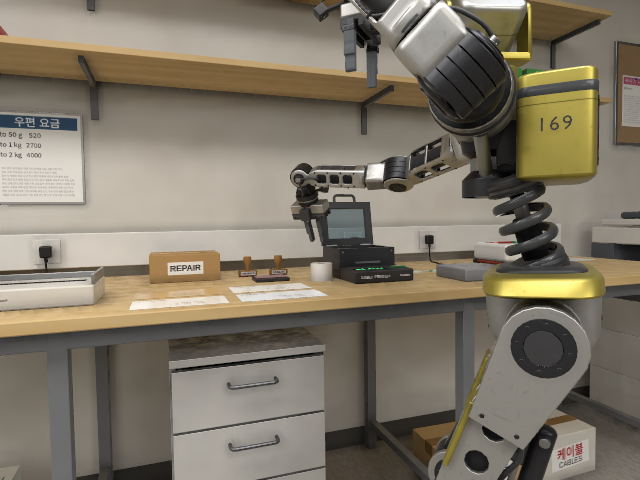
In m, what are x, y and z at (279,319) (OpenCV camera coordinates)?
(-0.100, 0.197, 1.106)

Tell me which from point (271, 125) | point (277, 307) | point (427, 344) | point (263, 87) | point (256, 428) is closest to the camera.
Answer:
point (277, 307)

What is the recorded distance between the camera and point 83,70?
4.617 ft

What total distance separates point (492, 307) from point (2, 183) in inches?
62.09

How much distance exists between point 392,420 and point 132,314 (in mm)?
1457

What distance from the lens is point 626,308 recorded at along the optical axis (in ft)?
6.865

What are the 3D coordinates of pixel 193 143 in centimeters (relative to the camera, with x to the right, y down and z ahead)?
(-48.2, -36.8, 170.4)

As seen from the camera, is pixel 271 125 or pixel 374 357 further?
pixel 374 357

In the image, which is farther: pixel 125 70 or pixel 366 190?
pixel 366 190

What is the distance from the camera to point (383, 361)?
2006 millimetres

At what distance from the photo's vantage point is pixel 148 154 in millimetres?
1653

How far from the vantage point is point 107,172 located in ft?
5.284

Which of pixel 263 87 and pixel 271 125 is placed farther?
pixel 271 125

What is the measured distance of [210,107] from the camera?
1720mm

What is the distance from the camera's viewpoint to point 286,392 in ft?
3.843

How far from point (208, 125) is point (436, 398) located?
1.585 m

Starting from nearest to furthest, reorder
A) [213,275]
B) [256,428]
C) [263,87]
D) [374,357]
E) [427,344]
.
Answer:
[256,428]
[213,275]
[263,87]
[374,357]
[427,344]

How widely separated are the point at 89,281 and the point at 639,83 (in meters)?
2.838

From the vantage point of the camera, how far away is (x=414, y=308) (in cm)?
123.1

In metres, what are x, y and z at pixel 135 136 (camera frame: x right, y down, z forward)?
(-0.675, -0.379, 1.637)

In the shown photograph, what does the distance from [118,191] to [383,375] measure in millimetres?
1341

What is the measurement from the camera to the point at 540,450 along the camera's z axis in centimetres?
65.4

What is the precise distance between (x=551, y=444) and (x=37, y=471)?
1.699m
